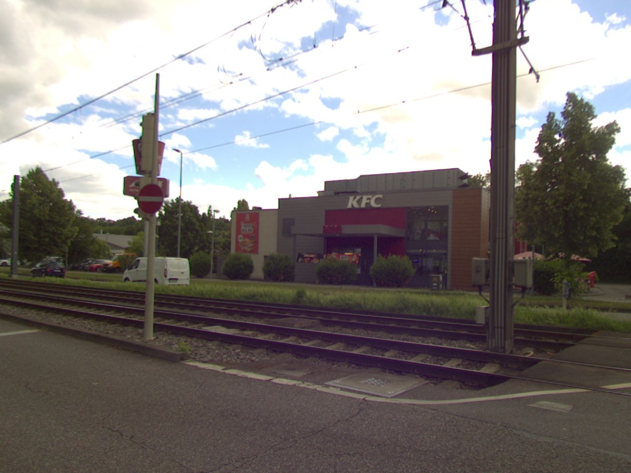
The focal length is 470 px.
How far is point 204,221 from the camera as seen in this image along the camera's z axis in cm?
5846

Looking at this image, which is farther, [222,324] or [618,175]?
[618,175]

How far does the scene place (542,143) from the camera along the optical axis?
21555 millimetres

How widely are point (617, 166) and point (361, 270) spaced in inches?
891

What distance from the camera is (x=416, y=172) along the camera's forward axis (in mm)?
40687

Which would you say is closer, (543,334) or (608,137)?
(543,334)

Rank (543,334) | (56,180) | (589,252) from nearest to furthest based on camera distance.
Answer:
(543,334)
(589,252)
(56,180)

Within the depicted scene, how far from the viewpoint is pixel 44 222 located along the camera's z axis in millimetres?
54997

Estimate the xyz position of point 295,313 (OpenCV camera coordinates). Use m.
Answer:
(-0.52, 1.94, 12.19)

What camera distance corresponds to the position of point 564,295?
11.5 metres

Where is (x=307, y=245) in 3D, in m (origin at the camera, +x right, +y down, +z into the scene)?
(-0.67, 0.78, 44.28)

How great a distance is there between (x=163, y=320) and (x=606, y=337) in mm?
9027

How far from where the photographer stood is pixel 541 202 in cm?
2042

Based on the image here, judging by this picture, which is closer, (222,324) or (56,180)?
(222,324)

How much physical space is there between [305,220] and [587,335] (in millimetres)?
36658

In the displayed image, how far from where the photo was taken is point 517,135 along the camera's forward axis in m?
8.42

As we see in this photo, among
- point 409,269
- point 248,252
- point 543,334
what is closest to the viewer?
point 543,334

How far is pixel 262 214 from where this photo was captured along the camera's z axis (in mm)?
47443

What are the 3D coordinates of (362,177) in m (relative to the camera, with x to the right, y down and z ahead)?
(4.33, -5.24, 43.56)

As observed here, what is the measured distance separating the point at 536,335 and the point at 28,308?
1375 centimetres

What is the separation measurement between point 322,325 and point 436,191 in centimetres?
2925

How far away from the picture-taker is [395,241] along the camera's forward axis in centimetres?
3964

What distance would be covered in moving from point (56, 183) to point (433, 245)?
1799 inches
